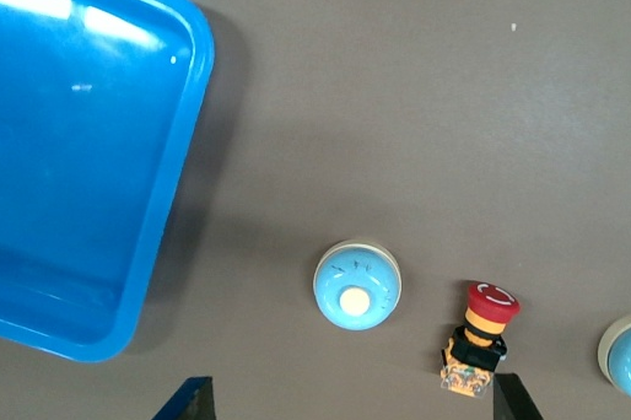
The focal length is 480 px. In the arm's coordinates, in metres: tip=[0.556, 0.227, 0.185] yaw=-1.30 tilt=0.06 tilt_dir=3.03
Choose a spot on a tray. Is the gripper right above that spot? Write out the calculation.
Tray: pixel (102, 54)
Going straight down, the gripper lands at: (371, 255)
Error right in the image ~ -0.184 m
Error up in the image ~ 0.139 m
Image right, in the arm's axes = (cos(yaw), sin(yaw)) = (cos(-1.30), sin(-1.30)) = (0.267, -0.964)
Image up, in the arm's axes = (-sin(yaw), cos(yaw)) = (0.964, 0.267)
Move = error right * image right + error up * image up = -0.184 * (0.267, -0.964) + 0.139 * (0.964, 0.267) = (0.085, 0.214) m
Target = tip + move = (0.556, 0.227) + (0.085, 0.214) = (0.641, 0.441) m
Length of the move = sqrt(0.085**2 + 0.214**2) = 0.230 m
Lined up (within 0.02 m)? 0.230 >= 0.02, so no
